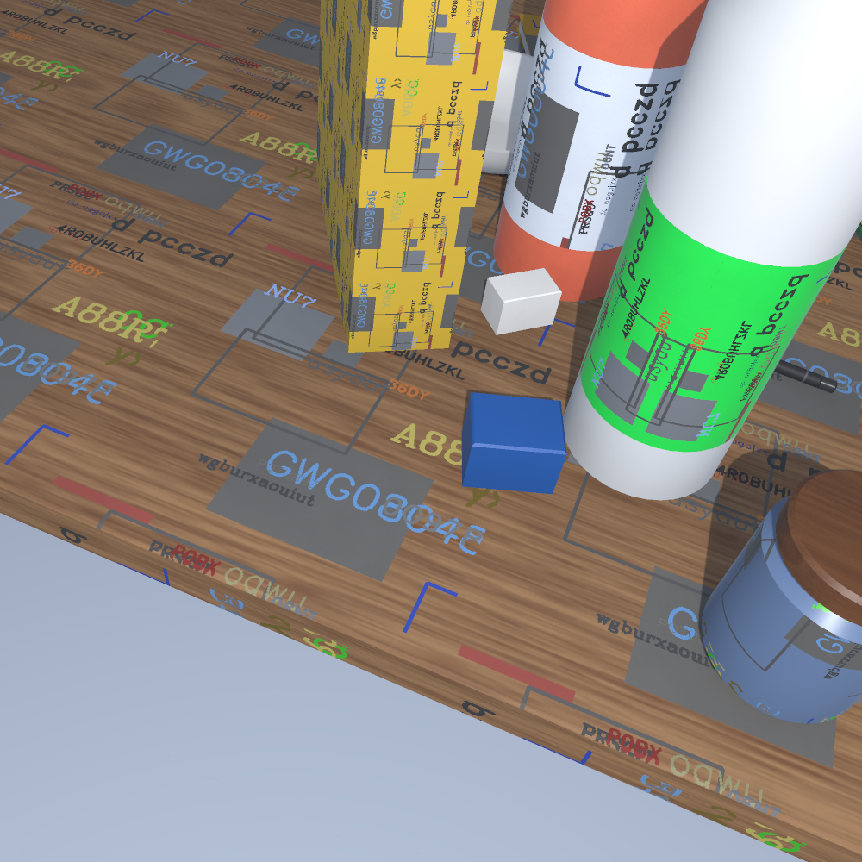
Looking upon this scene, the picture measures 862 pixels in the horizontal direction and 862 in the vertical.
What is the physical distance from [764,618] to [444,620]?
0.449 feet

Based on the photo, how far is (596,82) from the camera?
45.5cm

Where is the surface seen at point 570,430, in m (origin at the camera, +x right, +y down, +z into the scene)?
(0.075, 0.000, 0.476)

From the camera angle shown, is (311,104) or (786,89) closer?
(786,89)

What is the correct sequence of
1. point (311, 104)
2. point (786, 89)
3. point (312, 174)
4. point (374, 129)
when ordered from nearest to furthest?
point (786, 89), point (374, 129), point (312, 174), point (311, 104)

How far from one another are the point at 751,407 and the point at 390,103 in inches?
8.81

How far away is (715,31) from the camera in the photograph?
0.31 metres

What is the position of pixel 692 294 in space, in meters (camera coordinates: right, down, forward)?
(0.109, -0.057, 0.367)

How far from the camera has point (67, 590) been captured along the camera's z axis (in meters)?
1.25

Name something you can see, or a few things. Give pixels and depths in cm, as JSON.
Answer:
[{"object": "block", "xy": [520, 301], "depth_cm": 51.7}]

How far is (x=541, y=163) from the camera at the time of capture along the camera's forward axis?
50.3 centimetres

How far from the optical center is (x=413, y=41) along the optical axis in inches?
14.73

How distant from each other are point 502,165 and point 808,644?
0.39 m

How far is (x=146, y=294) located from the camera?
51.9 cm

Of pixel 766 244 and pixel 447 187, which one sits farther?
pixel 447 187

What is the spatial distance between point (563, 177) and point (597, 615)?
24.7cm

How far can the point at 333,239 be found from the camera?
0.55m

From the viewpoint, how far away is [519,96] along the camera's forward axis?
2.291 feet
